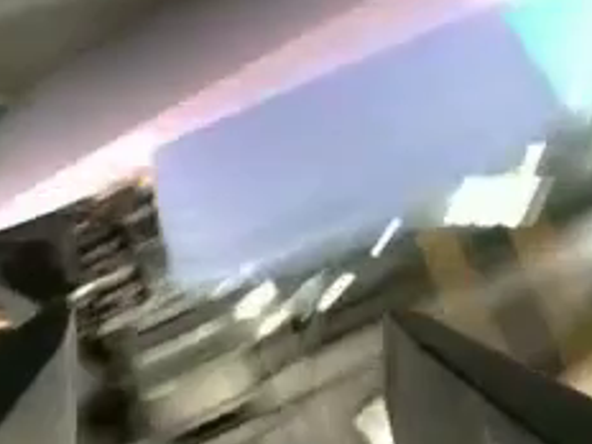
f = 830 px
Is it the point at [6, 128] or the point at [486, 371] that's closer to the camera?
The point at [486, 371].
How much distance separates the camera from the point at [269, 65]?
16.0 cm.
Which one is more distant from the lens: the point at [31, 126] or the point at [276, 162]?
The point at [276, 162].
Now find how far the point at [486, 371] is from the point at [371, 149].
15.3 cm.
